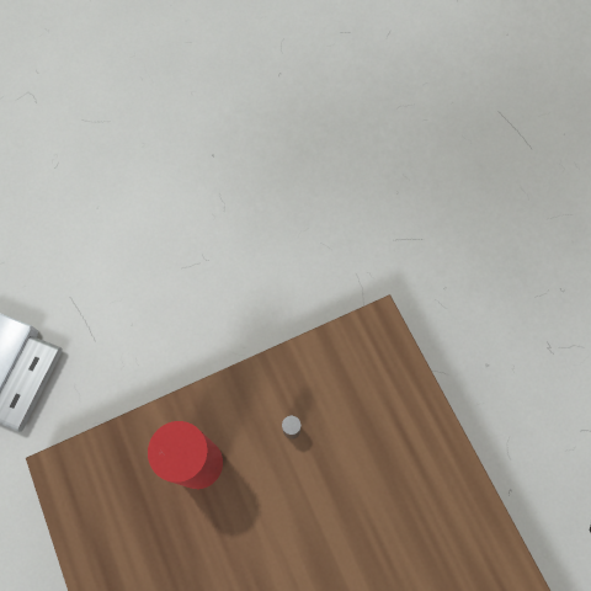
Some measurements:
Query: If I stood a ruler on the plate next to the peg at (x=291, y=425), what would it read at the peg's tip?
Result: Approx. 1 centimeter
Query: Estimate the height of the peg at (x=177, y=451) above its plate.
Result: Approx. 4 centimeters
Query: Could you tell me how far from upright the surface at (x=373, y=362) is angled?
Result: Approx. 90°
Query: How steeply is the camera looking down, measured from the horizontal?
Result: Approx. 72°
